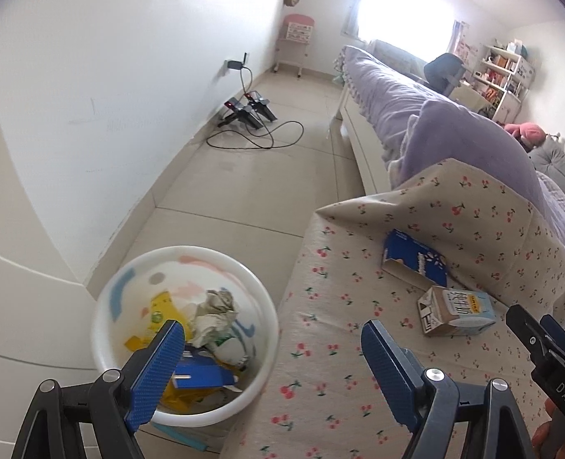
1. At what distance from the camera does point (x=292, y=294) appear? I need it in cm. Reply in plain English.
In camera coordinates, point (x=292, y=294) has a depth of 26.3 centimeters.
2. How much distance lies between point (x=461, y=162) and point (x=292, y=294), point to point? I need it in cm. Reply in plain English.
Between point (x=461, y=162) and point (x=292, y=294), the distance is 26.7 centimeters.
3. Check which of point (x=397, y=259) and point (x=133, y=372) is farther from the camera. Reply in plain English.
Of point (x=397, y=259) and point (x=133, y=372), the one sitting further away is point (x=397, y=259).
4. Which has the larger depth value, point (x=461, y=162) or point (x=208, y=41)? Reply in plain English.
Seen from the camera, of point (x=461, y=162) and point (x=208, y=41) the further one is point (x=208, y=41).
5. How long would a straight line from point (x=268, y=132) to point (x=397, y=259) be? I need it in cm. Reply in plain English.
Going straight from point (x=268, y=132) to point (x=397, y=259) covers 111.4 centimeters.
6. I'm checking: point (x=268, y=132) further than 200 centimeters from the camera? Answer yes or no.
No
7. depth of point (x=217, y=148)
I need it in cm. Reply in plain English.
The z-distance from the camera to point (x=217, y=148) is 103.9 centimeters.
